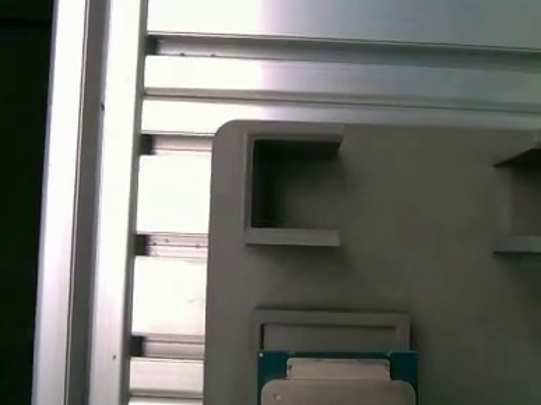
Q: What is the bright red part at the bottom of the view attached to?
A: The part at the bottom of the view isn't bright red; it is teal and grey.
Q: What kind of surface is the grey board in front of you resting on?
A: It is resting on a shiny, silver metal surface with long grooves in it.
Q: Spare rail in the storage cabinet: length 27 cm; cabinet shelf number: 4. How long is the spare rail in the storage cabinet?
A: The spare rail in the storage cabinet is 27 cm long.
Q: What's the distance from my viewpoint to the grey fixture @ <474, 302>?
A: 20.6 cm
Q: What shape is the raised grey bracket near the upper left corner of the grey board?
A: Like a squared letter C
